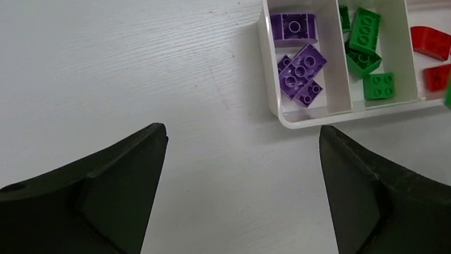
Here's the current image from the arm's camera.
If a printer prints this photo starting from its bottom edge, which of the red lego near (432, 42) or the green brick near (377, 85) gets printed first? The green brick.
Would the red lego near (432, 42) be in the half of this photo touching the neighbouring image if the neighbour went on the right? Yes.
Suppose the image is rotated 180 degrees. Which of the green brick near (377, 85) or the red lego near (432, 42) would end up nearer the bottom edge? The red lego.
